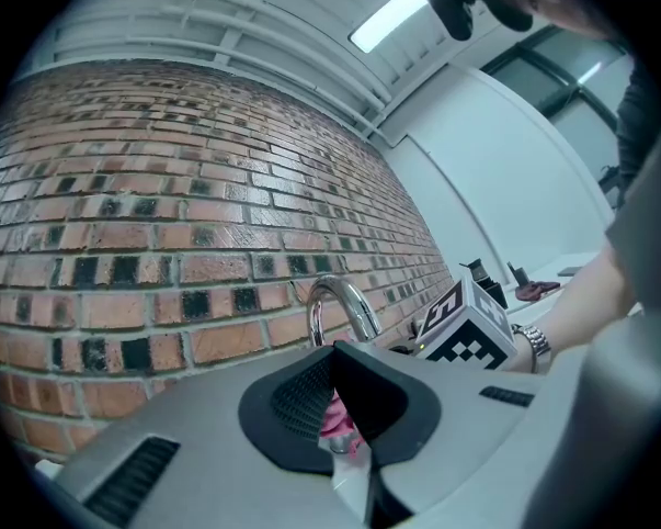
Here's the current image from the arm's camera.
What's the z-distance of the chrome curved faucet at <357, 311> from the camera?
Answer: 13.4 cm.
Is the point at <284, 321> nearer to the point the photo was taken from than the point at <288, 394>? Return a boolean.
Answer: False
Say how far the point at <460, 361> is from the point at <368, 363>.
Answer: 8.8 cm.
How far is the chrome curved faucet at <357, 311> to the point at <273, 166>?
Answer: 49.8 cm.
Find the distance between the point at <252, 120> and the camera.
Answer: 48.5 cm.
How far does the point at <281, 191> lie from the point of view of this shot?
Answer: 41.9 cm.
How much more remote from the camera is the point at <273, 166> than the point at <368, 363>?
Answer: 37.1 cm.
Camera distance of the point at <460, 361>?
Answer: 9.6 cm.
